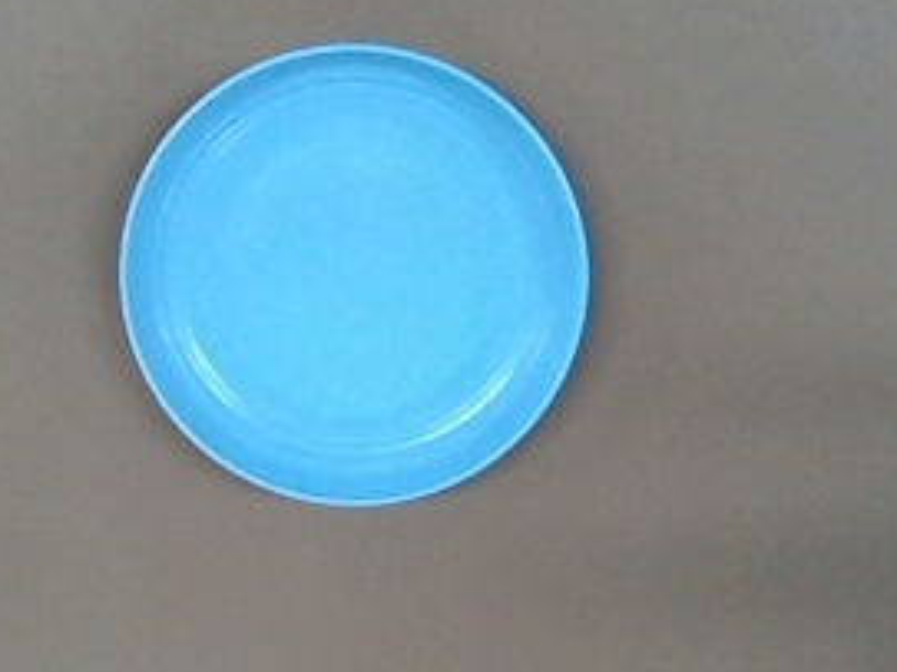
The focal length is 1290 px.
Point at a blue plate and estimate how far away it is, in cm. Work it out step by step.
Position in the image: (359, 249)
Opposite edges: (250, 67), (457, 482)
Apparent span = sqrt((457 - 250)^2 + (482 - 67)^2) = 464 px
Physical span ≈ 20.2 cm
Distance = focal length * physical span / apparent span = 1290 * 20.2 / 464 = 56.2 cm
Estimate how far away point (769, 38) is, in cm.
54.1
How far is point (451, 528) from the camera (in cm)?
60.0
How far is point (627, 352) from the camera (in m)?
0.577
